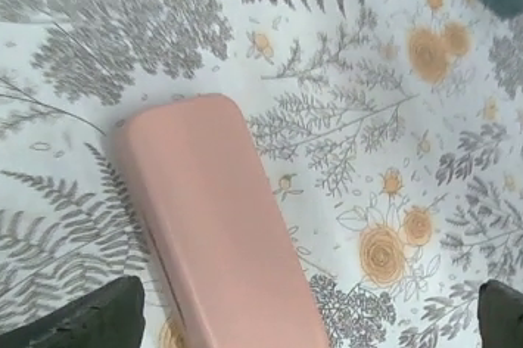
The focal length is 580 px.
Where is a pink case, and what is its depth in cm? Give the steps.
Location: (199, 188)
Opposite edges: (165, 270), (284, 225)
Size in pixels = sqrt((284 - 165)**2 + (270 - 225)**2) = 127 px
Real size ~ 7.0 cm
Depth = focal length * real size / size in pixels = 580 * 7.0 / 127 = 32.0 cm
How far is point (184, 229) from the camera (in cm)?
28.9
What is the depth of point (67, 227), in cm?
28.8
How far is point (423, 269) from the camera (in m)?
0.420
